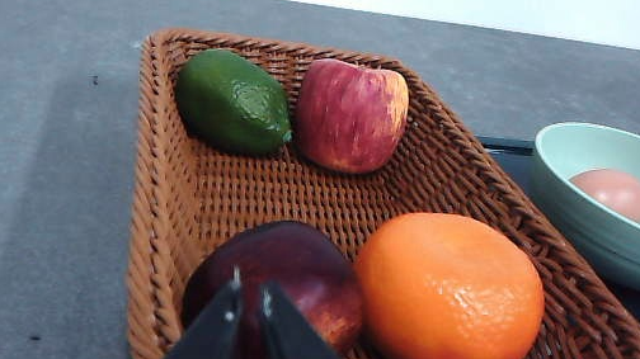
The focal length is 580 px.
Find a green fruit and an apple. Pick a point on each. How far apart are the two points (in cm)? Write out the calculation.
Green fruit: at (233, 99), depth ≈ 34.8 cm
Apple: at (352, 116), depth ≈ 34.0 cm
Offset across the image ≈ 7.2 cm
Depth offset = 34.8 − 34.0 = 0.8 cm
Straight-line distance = √(offset across the image² + depth offset²) = √(7.2² + 0.8²) = 7.2 cm
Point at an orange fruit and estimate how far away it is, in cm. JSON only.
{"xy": [450, 294], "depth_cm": 21.8}
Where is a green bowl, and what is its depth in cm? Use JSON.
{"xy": [589, 203], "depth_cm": 31.5}
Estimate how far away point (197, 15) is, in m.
0.63
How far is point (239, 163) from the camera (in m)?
0.37
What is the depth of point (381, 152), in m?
0.35
